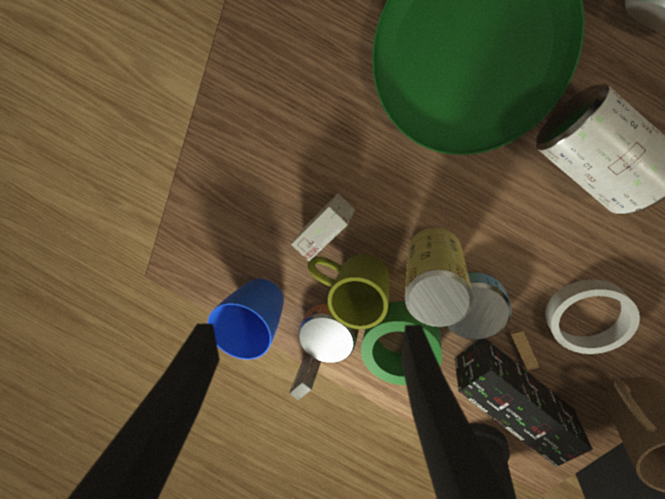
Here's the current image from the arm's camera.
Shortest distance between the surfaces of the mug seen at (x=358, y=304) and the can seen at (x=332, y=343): 1.0 inches
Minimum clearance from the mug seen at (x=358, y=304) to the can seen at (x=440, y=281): 1.2 inches
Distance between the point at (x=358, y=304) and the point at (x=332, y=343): 2.9 inches
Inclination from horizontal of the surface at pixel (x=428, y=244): 90 degrees
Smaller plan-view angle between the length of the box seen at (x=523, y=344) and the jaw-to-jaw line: 61 degrees
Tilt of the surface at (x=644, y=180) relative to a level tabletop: 5 degrees
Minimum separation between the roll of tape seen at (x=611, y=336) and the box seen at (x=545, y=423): 2.7 inches
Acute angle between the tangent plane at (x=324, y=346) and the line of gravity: 90 degrees
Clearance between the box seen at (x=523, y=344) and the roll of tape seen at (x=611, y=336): 1.2 inches
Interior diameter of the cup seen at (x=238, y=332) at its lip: 3.4 inches
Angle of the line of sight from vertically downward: 28 degrees
